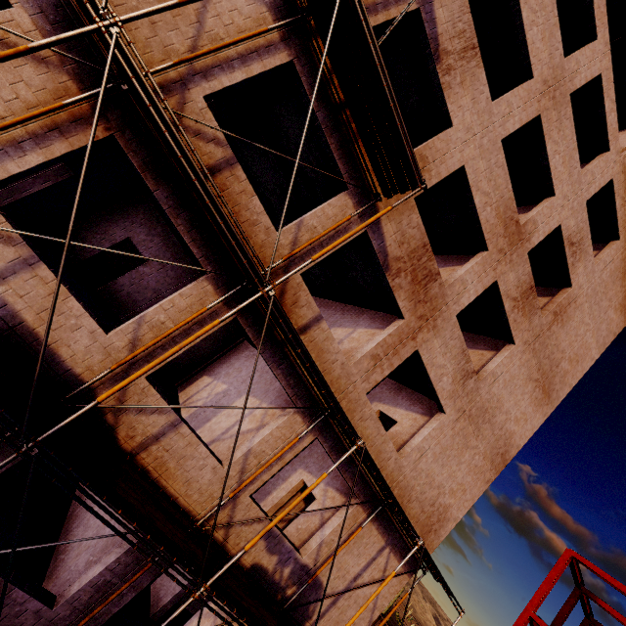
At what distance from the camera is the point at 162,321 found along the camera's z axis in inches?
250

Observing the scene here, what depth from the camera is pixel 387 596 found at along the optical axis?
10.7 metres

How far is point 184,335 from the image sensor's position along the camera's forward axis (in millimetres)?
6574

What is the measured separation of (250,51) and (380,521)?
13.0 metres

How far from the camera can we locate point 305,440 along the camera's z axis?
8297 mm

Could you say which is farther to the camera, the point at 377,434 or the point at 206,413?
the point at 206,413

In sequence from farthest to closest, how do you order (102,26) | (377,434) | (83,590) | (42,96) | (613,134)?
(613,134)
(377,434)
(83,590)
(42,96)
(102,26)

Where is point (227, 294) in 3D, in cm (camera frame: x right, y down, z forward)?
(-180, -38, 659)

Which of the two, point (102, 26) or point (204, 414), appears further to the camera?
point (204, 414)

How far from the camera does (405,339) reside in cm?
933

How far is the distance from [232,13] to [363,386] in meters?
8.92

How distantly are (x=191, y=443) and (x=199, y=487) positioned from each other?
3.73ft

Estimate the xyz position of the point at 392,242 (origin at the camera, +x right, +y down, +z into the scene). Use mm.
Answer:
(2185, -1943, 8578)

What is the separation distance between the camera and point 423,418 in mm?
11484

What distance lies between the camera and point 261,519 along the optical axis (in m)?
7.85

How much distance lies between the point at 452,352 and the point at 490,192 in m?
5.27

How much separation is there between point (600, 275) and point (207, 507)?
1758 cm

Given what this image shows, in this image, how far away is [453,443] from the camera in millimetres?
11047

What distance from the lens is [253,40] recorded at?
6.32 m

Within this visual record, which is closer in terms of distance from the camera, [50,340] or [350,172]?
[50,340]

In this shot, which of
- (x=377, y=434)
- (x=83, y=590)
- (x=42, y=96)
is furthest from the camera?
(x=377, y=434)

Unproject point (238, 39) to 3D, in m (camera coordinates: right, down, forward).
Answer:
(-1.42, -5.20, 5.95)

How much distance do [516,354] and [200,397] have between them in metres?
12.3
